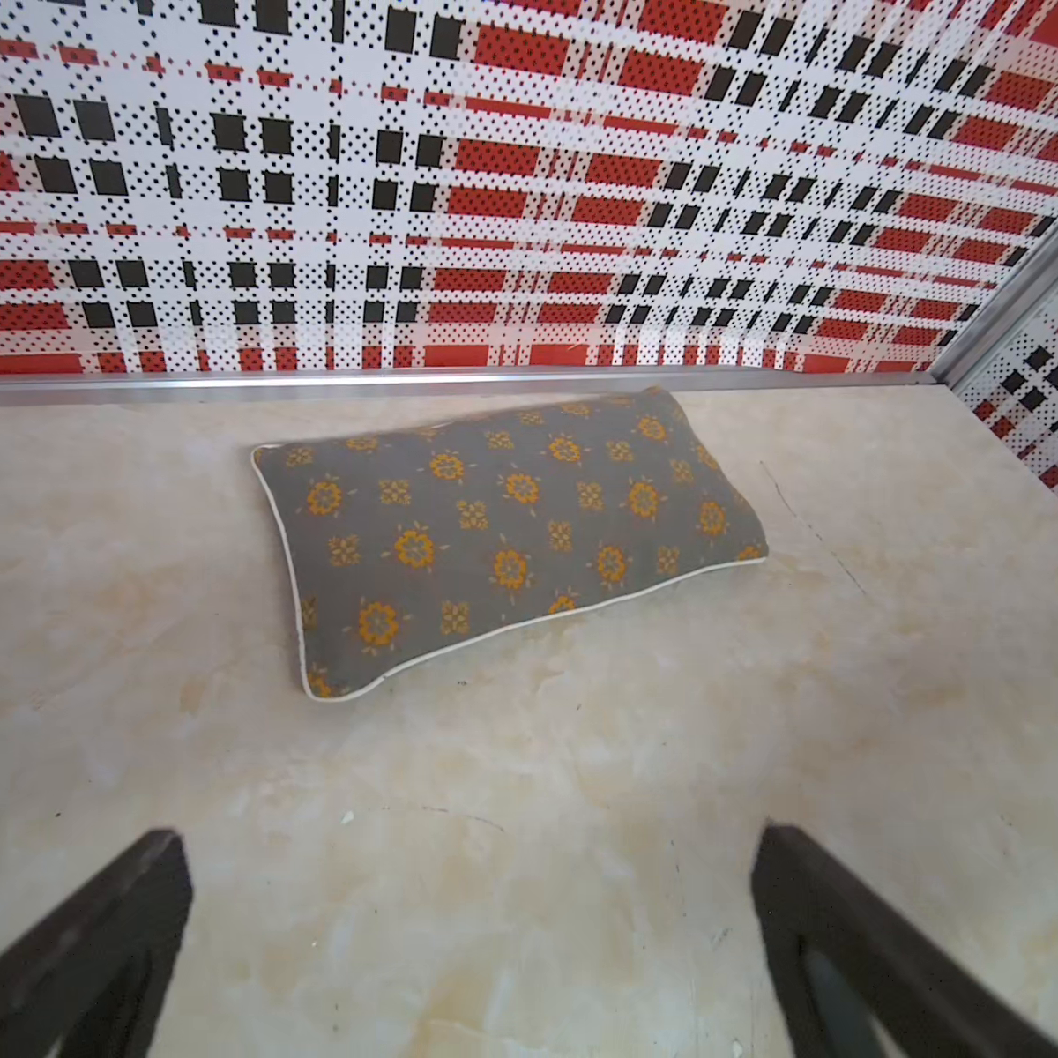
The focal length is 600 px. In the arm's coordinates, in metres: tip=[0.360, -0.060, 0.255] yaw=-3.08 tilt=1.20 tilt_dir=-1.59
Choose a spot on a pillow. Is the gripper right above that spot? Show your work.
Pillow: pixel (462, 531)
Spot straight below the gripper: (366, 1004)
Error right in the picture: about 0.032 m
Error up in the picture: about 0.219 m
Picture right, in the arm's axes = (cos(yaw), sin(yaw)) = (cos(-3.08), sin(-3.08)) = (-0.998, -0.062)
Picture up, in the arm's axes = (-sin(yaw), cos(yaw)) = (0.062, -0.998)
Move = error right * picture right + error up * picture up = 0.032 * (-0.998, -0.062) + 0.219 * (0.062, -0.998) = (-0.018, -0.221) m
New position = tip + move = (0.360, -0.060) + (-0.018, -0.221) = (0.342, -0.281) m
Length of the move = sqrt((-0.018)^2 + (-0.221)^2) = 0.222 m
Lined up (within 0.02 m)? 0.222 >= 0.02, so no
